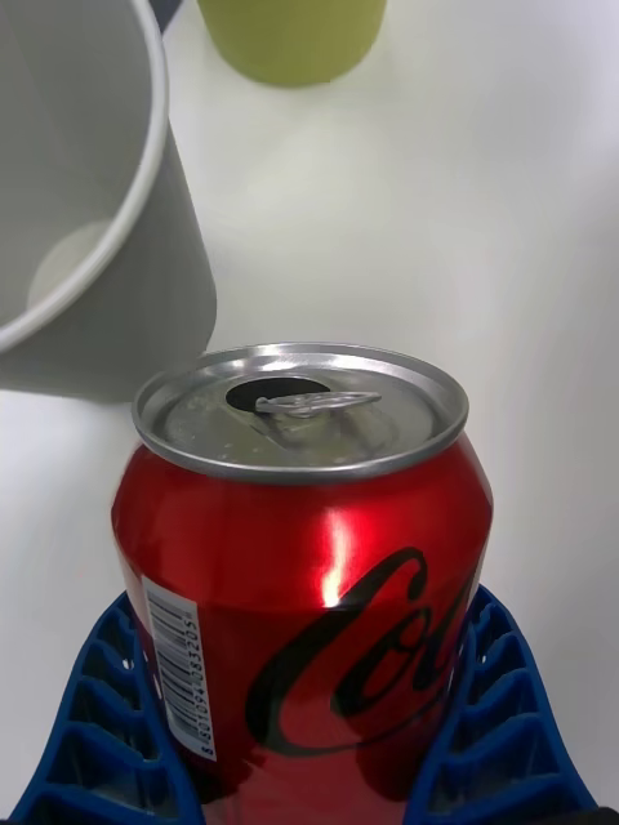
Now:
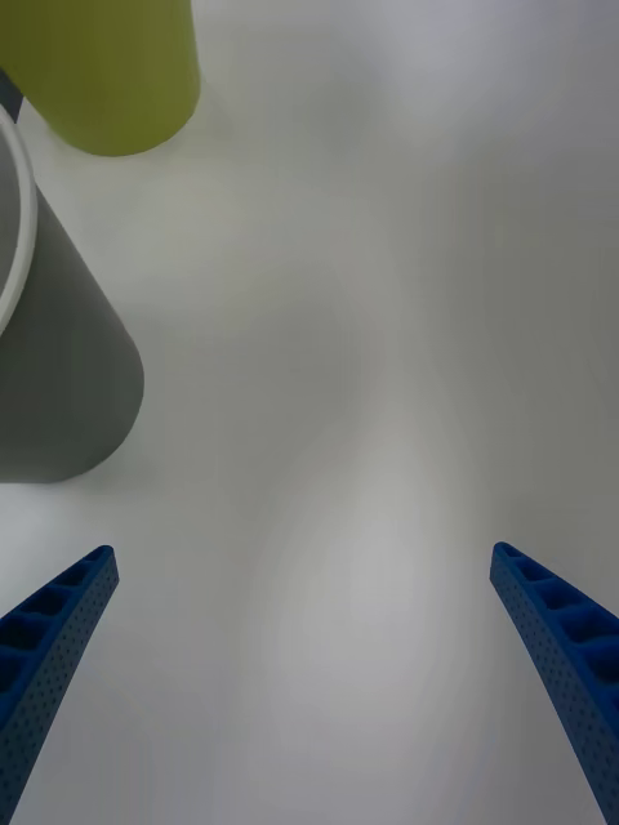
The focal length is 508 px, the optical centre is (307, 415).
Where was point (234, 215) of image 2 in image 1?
[360, 190]
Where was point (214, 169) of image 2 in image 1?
[358, 132]
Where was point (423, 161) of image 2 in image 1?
[583, 199]
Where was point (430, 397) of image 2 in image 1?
[488, 456]
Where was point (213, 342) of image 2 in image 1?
[291, 318]
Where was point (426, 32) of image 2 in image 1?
out of view
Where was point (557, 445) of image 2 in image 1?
[600, 554]
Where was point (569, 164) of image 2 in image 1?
out of view
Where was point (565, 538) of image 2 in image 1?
[568, 649]
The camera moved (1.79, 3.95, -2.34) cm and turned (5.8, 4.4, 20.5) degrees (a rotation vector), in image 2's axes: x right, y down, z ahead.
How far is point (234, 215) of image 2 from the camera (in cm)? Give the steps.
Match in image 1: (360, 190)
Lens distortion: small
Corrected for the turn = (360, 190) rotated by (-5.8, -4.4, -20.5) degrees = (250, 251)
Shift in y = 251 - 215 = 36 px
Pixels from centre = 251 - 415 = -164 px
Depth = (focal length · move down - pixels from centre · move ahead) / shift = (508 · 3.95 - (-164) · (-2.34)) / 36 = (2006.6 - 383.76) / 36 = 1622.84 / 36 = 45.1 cm
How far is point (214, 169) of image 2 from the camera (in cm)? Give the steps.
Match in image 1: (358, 132)
Lens distortion: small
Corrected for the turn = (358, 132) rotated by (-5.8, -4.4, -20.5) degrees = (229, 201)
Shift in y = 201 - 169 = 32 px
Pixels from centre = 201 - 415 = -214 px
Depth = (focal length · move down - pixels from centre · move ahead) / shift = (508 · 3.95 - (-214) · (-2.34)) / 32 = (2006.6 - 500.76) / 32 = 1505.84 / 32 = 47.1 cm
